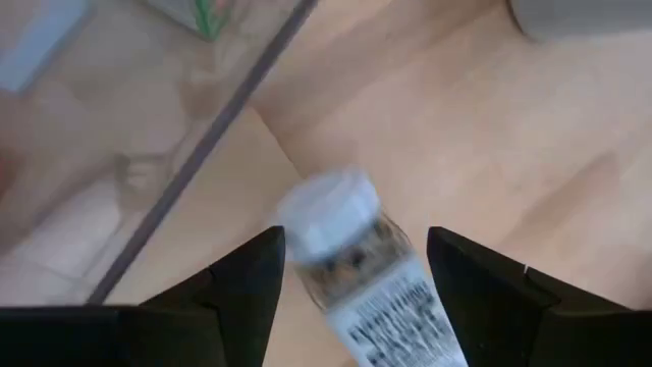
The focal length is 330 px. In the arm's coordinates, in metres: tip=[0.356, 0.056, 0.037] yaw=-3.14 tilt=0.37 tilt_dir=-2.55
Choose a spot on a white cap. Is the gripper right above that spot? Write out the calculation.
White cap: pixel (328, 207)
Going straight down, the gripper lands at: (342, 230)
Offset right in the picture ≈ -0.004 m
Offset up in the picture ≈ 0.008 m
Picture right, in the arm's axes = (cos(yaw), sin(yaw)) = (cos(-3.14), sin(-3.14)) = (-1.000, -0.002)
Picture up, in the arm's axes = (-sin(yaw), cos(yaw)) = (0.002, -1.000)
Move = offset right · picture right + offset up · picture up = -0.004 · (-1.000, -0.002) + 0.008 · (0.002, -1.000) = (0.004, -0.008) m
Target = tip + move = (0.356, 0.056) + (0.004, -0.008) = (0.360, 0.048) m
Distance to move = √(0.004² + (-0.008)²) = 0.009 m
Lined up (within 0.02 m)? 0.009 < 0.02, so yes
